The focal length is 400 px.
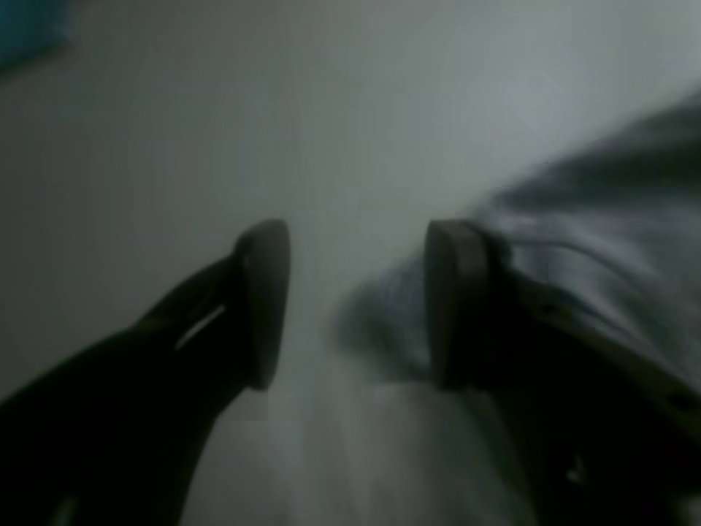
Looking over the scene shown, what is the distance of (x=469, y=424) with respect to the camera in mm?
192

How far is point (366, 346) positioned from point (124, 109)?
0.912ft

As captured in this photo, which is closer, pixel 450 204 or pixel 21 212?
pixel 450 204

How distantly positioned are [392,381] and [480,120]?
0.161 metres

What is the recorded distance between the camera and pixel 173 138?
0.993 ft

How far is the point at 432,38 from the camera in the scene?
0.261m

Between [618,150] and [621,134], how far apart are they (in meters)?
0.011

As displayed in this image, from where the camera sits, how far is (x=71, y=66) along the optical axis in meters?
0.367

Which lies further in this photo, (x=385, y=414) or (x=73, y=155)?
(x=73, y=155)

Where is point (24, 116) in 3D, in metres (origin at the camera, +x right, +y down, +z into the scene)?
(-0.290, -0.131, 0.366)

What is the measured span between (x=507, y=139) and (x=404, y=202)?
2.74 inches

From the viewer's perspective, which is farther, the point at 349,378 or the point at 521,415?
the point at 349,378

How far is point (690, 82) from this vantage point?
0.205 metres

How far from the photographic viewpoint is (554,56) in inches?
9.15

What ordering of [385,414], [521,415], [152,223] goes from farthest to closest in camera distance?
[152,223] → [385,414] → [521,415]

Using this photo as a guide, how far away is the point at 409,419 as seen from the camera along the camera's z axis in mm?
201

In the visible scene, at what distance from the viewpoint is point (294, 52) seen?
292 mm

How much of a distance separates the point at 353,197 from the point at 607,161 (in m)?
0.142

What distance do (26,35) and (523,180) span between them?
0.481m

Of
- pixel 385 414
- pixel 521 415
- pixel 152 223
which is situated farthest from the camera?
pixel 152 223

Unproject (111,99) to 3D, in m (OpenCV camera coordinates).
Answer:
(-0.197, -0.134, 0.336)

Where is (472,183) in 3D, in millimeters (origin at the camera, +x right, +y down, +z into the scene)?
(70, -46, 226)

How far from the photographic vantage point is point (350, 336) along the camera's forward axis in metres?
0.222
